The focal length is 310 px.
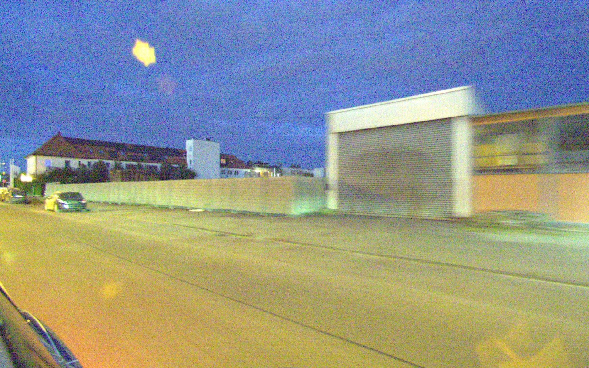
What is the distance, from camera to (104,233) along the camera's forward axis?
11577mm

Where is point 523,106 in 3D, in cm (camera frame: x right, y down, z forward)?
(891, -283, 1167)

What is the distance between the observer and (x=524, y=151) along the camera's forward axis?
11680mm

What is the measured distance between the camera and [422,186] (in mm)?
13986

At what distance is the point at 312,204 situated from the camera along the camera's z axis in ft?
53.3

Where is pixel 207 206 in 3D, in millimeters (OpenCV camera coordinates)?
(-5402, 1479, 19981)

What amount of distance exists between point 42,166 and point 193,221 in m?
59.3

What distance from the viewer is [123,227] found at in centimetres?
1430

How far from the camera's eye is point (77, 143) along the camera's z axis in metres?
65.0

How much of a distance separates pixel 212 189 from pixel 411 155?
39.4ft

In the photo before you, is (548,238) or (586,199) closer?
(548,238)

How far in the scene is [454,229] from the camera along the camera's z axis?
36.8 feet

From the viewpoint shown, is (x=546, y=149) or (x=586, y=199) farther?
(x=546, y=149)

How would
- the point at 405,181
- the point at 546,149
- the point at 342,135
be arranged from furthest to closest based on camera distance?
the point at 342,135, the point at 405,181, the point at 546,149

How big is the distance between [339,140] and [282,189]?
14.1 ft

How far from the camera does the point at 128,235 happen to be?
1117 centimetres

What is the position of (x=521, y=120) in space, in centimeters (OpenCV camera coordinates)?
(883, -232, 1168)

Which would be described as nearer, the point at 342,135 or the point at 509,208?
the point at 509,208

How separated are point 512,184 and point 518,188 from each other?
0.25 m

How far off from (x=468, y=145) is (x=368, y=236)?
6.44 meters

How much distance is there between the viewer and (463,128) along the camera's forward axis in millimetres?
12952

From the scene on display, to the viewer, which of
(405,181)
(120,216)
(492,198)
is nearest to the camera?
(492,198)

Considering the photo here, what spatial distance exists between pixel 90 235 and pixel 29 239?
1725 mm
